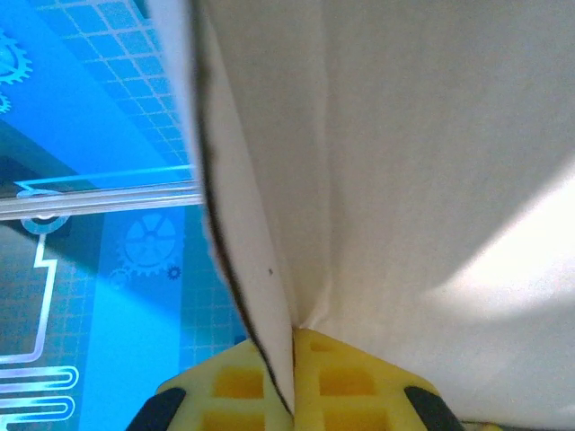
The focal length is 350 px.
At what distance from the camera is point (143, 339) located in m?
0.698

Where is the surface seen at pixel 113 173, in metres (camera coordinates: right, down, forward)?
(-0.361, -0.094, 0.721)

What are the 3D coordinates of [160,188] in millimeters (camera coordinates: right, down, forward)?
(-280, -68, 766)

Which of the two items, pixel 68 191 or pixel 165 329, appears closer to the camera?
pixel 165 329

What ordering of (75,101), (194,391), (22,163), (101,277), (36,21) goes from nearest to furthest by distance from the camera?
1. (194,391)
2. (36,21)
3. (75,101)
4. (22,163)
5. (101,277)

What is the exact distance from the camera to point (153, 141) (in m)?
0.618

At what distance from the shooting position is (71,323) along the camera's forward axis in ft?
2.366

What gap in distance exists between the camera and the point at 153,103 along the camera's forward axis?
52.3 centimetres

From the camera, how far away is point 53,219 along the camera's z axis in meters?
0.801

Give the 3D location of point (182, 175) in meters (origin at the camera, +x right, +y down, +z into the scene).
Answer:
(-0.223, -0.092, 0.741)

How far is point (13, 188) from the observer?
76.0 centimetres

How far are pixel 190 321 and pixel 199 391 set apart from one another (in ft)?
2.251

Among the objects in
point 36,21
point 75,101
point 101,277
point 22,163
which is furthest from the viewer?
point 101,277

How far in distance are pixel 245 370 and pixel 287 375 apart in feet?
0.035

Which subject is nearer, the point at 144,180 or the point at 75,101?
the point at 75,101

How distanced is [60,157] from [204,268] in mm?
344

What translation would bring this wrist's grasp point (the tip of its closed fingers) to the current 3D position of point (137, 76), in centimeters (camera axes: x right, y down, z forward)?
(-20.5, -22.7, 37.8)

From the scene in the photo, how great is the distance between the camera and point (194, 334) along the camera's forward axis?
0.692 meters

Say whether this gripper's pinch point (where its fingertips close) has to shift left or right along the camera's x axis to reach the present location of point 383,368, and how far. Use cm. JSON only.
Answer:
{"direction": "right", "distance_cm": 1.7}

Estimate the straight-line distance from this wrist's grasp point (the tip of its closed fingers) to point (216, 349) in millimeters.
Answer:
641

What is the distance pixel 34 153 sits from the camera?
2.084ft

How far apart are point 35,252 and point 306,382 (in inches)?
36.05

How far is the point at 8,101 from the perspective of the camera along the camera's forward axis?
1.662 ft

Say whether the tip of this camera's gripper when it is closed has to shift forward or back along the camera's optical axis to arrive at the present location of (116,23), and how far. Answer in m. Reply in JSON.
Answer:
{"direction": "forward", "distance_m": 0.300}

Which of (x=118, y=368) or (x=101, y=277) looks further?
(x=101, y=277)

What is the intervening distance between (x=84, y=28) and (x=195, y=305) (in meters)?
0.505

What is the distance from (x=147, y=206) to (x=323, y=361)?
781mm
